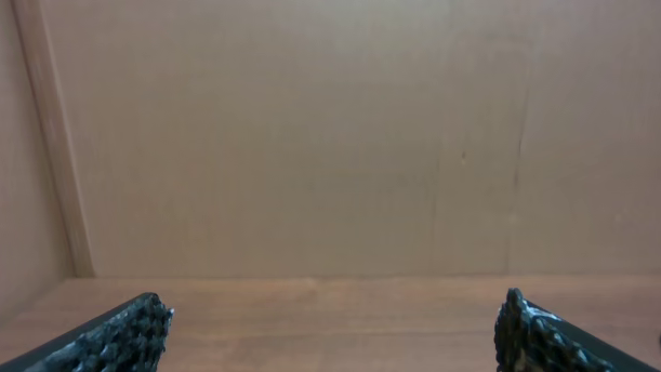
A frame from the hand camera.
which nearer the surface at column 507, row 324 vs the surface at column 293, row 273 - the surface at column 507, row 324
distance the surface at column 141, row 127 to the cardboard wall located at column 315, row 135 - 311 millimeters
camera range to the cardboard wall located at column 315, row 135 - 621 millimeters
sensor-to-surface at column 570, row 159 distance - 612 millimeters
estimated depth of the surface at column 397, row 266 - 677 millimeters
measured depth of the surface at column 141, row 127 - 630 millimeters
